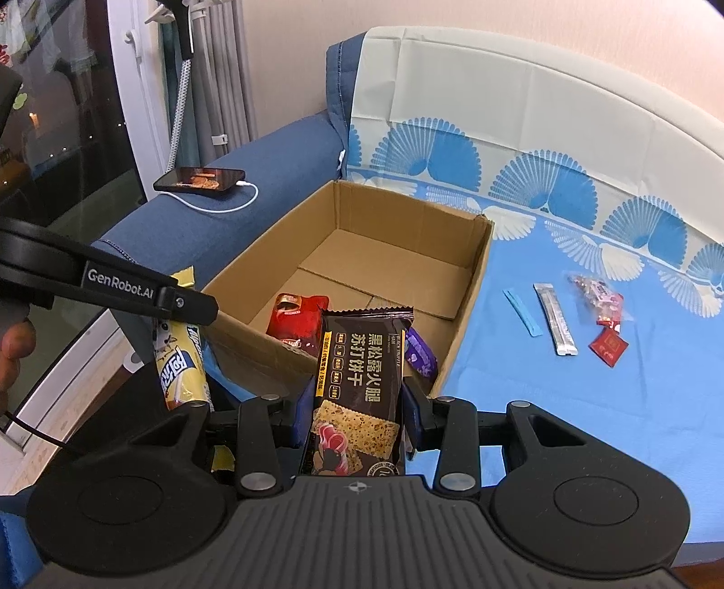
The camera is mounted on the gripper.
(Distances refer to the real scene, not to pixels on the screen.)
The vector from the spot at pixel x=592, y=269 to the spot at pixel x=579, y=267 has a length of 0.033 metres.
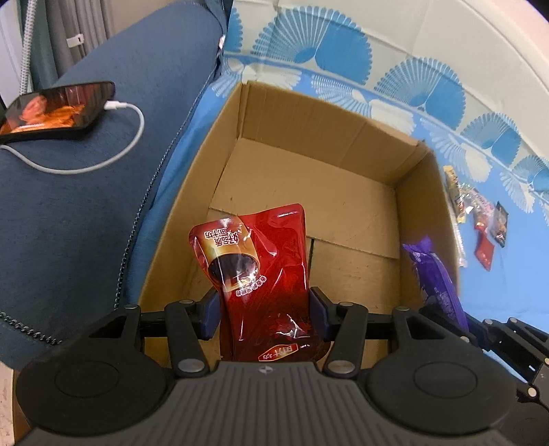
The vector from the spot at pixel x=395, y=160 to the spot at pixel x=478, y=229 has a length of 0.294 metres.
